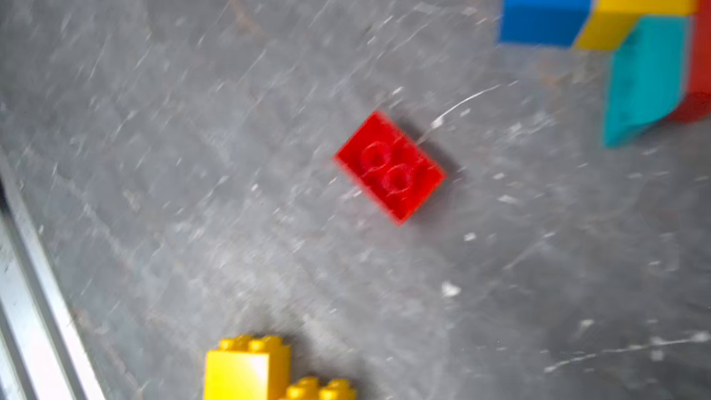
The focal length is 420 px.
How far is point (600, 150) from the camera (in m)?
0.21
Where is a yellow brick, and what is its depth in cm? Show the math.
Location: (248, 367)
Edges: (204, 386), (284, 392)
Size in pixels = sqrt((284 - 204)^2 + (392 - 386)^2) = 80 px
Real size ≈ 3.8 cm
Distance from the camera = focal length * real size / size in pixels = 420 * 3.8 / 80 = 19.9 cm
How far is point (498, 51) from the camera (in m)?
0.22
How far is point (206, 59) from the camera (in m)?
0.26
